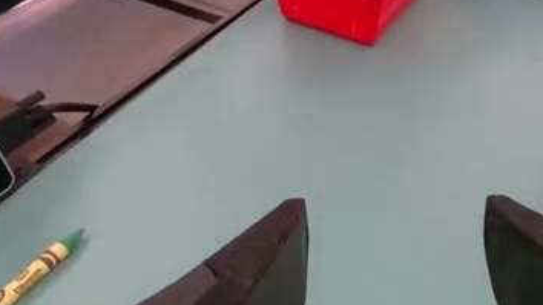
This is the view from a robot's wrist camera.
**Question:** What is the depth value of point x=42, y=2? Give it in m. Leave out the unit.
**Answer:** 2.083

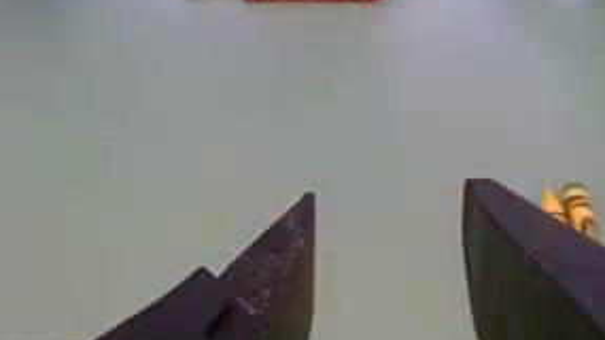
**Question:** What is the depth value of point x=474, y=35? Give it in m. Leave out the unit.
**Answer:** 0.386

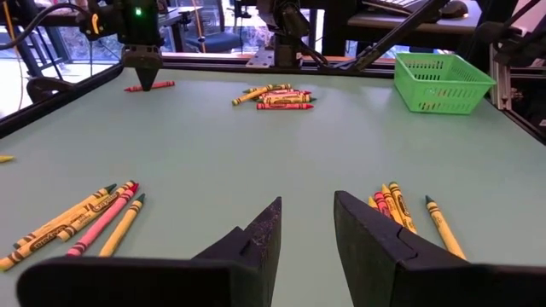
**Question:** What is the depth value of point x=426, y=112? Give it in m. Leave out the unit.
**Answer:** 0.432

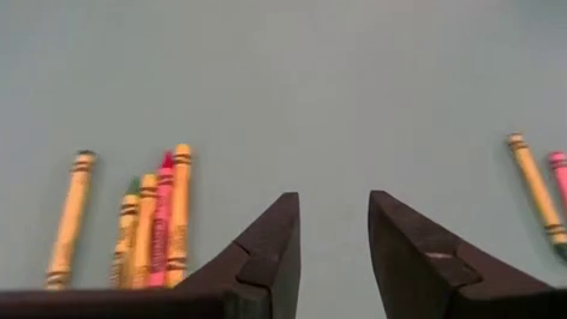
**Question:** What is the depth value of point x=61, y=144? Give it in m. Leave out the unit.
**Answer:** 0.236

